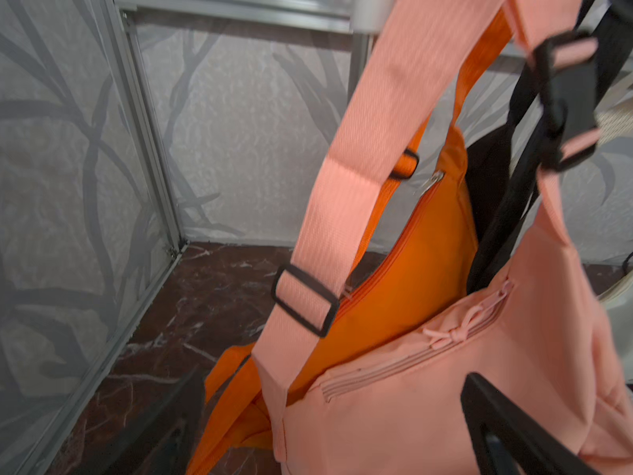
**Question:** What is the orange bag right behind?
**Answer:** The pink bag

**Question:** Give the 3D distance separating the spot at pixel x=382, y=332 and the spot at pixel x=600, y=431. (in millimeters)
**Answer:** 156 mm.

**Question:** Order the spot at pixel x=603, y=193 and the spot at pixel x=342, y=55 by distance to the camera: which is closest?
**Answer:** The spot at pixel x=342, y=55.

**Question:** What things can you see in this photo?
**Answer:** A pink bag, an orange bag, black straps, a dark marbled floor and pale walls with a branch pattern.

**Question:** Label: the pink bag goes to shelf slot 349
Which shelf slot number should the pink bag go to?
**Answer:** Slot 349

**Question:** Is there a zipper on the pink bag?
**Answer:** Yes, there is.

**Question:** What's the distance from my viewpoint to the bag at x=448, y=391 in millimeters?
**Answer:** 219 mm.

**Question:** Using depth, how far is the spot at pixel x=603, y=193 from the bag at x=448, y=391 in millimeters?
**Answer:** 669 mm.

